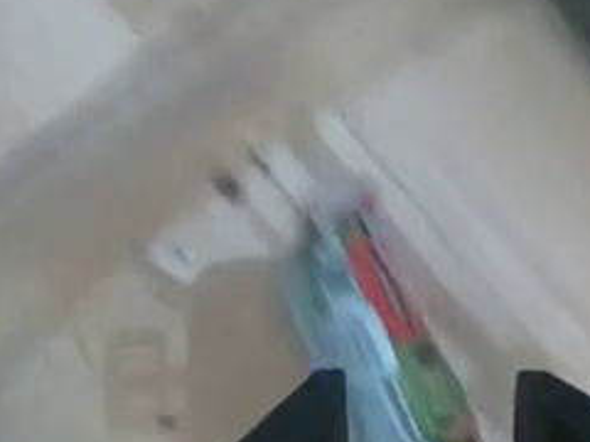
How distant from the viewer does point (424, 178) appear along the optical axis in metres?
0.254

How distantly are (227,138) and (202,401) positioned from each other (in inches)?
3.20

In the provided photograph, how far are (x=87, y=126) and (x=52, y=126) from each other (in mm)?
10

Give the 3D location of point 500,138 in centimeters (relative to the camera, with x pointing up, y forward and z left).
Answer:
(2.6, 25.7, -6.7)

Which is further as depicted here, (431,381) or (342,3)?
(342,3)

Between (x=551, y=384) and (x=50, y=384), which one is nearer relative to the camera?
(x=551, y=384)

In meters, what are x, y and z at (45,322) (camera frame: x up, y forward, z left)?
(-0.031, 0.243, 0.075)

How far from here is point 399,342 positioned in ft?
0.708

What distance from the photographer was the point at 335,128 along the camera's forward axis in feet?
0.833

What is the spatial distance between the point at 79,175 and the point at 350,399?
10.6cm

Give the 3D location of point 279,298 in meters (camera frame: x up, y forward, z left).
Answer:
(-0.024, 0.248, 0.005)

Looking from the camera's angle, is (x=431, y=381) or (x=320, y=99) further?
(x=320, y=99)

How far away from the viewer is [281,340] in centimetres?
24.7

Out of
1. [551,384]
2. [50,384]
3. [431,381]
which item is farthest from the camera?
[50,384]

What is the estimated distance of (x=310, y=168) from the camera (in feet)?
0.828

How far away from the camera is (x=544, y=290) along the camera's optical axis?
0.832ft

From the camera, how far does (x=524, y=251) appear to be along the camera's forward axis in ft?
0.835

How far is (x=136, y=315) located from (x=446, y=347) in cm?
9.7

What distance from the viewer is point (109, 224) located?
0.247 metres

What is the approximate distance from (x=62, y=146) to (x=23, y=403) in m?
0.078

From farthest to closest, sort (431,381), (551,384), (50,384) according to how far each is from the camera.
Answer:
1. (50,384)
2. (431,381)
3. (551,384)

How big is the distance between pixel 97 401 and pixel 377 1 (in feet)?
0.499

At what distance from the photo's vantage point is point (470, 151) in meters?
0.256
